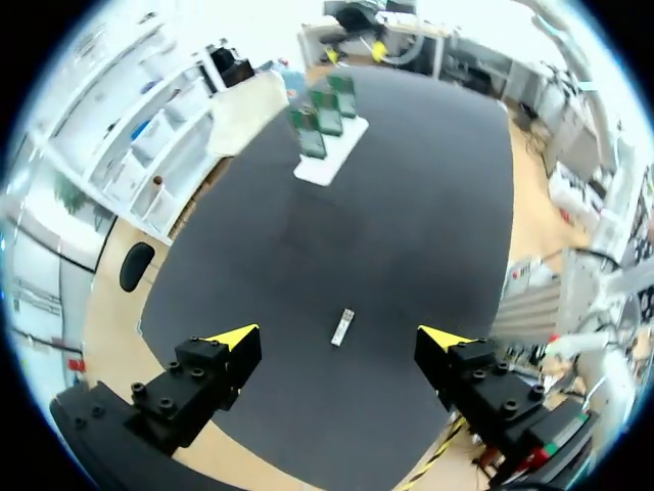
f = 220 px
[request] Is the distance from the camera to the module near (342, 326) smaller than the distance from the camera to the spot at (221, 284)? (yes/no)
[reply] Yes.
[request] Distance of the spot at (366, 72) from the lens? Roughly is fine.
[reply] About 61 cm.
[request] Need depth of the spot at (437, 122) from the camera. Roughly is fine.
[reply] Roughly 45 cm.
[request] Which one's nearer, the spot at (265, 224) or the spot at (519, 240)?
[reply] Should be the spot at (265, 224).
[request] What depth does the camera see the spot at (201, 327) at? Roughly is fine.
[reply] The depth is 34 cm.
[request] If you measured straight from the spot at (221, 284) to the spot at (519, 212) with a ruler, what would you get? Roughly is fine.
[reply] They're about 165 cm apart.
[request] I'm wondering how far the spot at (437, 122) is from the module near (342, 326). Roughly is fine.
[reply] Best guess: 54 cm.
[request] How far from the spot at (366, 72) is the spot at (201, 327)? Roughly is fine.
[reply] ~95 cm
